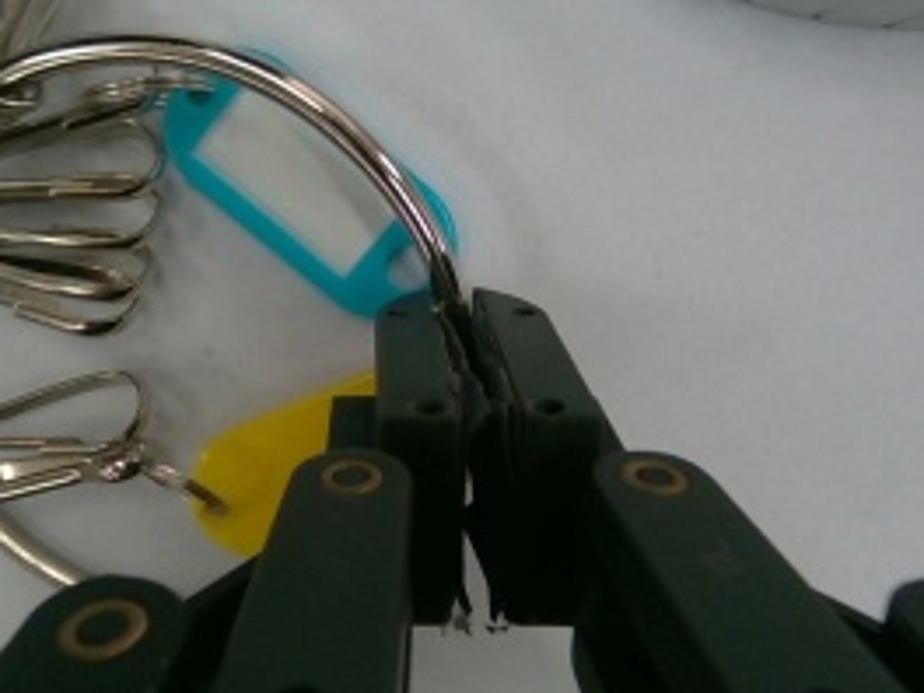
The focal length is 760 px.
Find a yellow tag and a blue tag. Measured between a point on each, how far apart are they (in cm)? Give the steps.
Yellow tag: at (250, 460), depth ≈ 11.4 cm
Blue tag: at (250, 155), depth ≈ 11.0 cm
Gap in the image plane ≈ 4.5 cm
Depth gap = 11.4 - 11.0 = 0.4 cm
Straight-line distance = sqrt(gap in the image plane^2 + depth gap^2) = sqrt(4.5^2 + 0.4^2) = 4.5 cm
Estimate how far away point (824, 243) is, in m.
0.112
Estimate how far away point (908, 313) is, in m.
0.113
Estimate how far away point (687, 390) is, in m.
0.116
